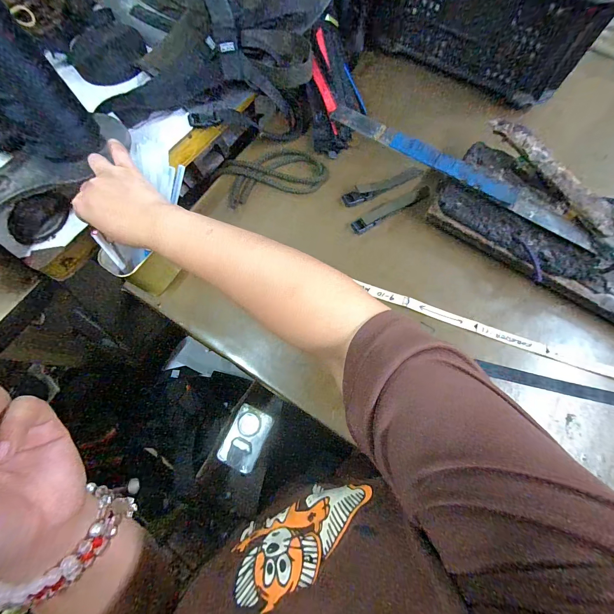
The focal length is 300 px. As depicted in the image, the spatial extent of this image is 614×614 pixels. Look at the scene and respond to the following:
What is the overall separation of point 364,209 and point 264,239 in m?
0.276

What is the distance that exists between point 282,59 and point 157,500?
936 millimetres

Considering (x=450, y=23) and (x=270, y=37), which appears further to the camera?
(x=450, y=23)

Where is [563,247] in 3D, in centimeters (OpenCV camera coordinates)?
(34.6, -8.0, 39.8)

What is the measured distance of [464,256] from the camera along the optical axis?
429mm

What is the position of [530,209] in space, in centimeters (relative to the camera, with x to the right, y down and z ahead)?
(31.0, -13.4, 40.8)

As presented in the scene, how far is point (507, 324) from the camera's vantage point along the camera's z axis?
1.355 ft

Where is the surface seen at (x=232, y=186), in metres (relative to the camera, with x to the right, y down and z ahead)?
(-0.124, -0.201, 0.490)

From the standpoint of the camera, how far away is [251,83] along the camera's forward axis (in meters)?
0.458

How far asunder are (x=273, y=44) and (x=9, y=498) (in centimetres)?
58.5

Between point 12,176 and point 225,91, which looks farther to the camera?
point 225,91

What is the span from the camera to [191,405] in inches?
32.82

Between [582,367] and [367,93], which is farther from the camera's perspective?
[367,93]

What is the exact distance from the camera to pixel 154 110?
0.441m

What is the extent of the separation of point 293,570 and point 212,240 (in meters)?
0.265

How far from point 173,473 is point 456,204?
85.6 centimetres

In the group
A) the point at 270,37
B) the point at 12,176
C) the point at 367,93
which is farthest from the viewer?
the point at 367,93

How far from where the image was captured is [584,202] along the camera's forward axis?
15.26 inches

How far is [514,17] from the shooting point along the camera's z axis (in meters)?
0.462

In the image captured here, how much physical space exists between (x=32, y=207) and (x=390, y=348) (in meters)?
0.471

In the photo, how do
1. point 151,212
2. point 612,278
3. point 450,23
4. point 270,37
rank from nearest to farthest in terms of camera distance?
point 151,212, point 612,278, point 270,37, point 450,23

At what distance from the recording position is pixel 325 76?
0.495 meters

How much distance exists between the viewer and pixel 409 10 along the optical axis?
1.637 feet
